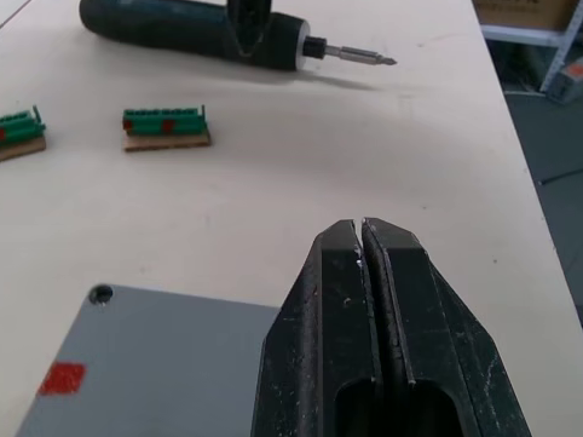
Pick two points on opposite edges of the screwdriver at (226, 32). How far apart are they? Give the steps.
True size: about 23.6 cm
Endpoints: (80, 8), (394, 60)
Apparent size = sqrt((394 - 80)^2 + (60 - 8)^2) = 318 px
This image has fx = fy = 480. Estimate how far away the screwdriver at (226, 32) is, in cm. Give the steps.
Distance from the camera = focal length * true size / apparent size = 480 * 23.6 / 318 = 35.6 cm
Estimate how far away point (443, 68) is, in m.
0.380
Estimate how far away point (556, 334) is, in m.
0.221
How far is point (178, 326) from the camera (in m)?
0.148
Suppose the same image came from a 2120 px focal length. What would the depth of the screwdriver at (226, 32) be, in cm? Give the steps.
Distance from the camera = focal length * true size / apparent size = 2120 * 23.6 / 318 = 157.3 cm
